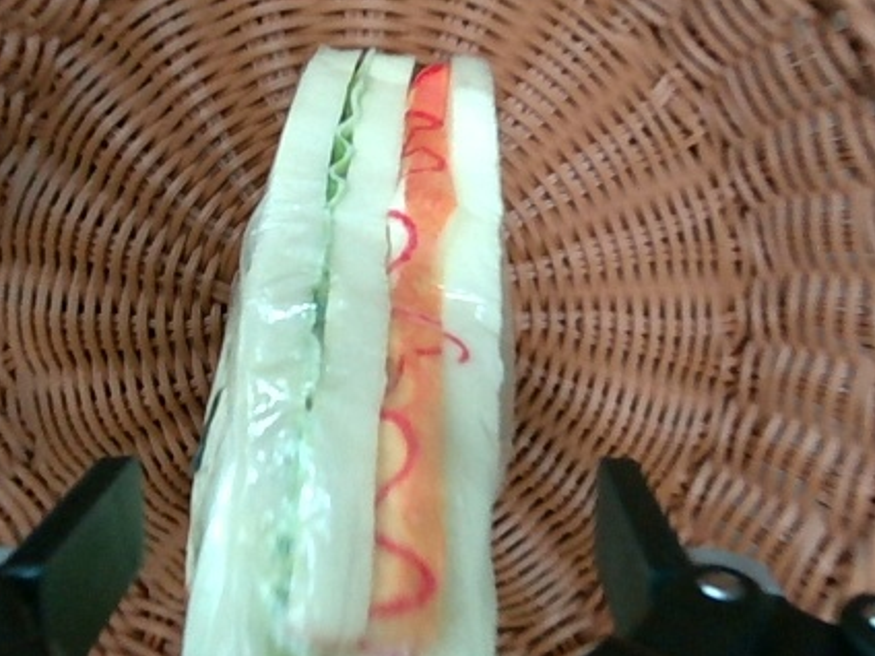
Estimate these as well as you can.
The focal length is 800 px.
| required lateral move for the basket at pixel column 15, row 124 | left |
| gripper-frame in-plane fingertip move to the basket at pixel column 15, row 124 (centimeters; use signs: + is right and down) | [-10.3, -6.8] |
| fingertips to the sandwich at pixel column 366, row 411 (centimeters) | 2.7 |
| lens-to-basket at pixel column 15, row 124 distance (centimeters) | 21.9 |
